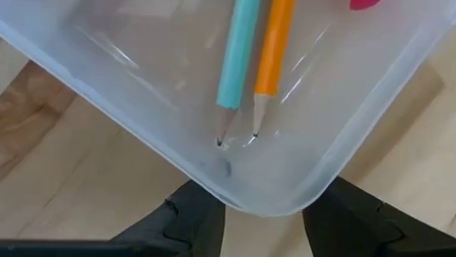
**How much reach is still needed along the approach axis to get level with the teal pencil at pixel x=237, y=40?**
10mm.

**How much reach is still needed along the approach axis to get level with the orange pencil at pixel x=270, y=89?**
10mm.

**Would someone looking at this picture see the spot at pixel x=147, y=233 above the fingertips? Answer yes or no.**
No.

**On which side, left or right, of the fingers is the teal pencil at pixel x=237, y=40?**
Left!

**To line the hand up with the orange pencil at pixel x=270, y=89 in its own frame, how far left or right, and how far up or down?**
1mm to the right; 27mm up.

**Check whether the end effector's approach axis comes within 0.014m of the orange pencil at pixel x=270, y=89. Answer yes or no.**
no

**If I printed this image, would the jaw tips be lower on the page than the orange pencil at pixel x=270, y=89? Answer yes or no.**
Yes.

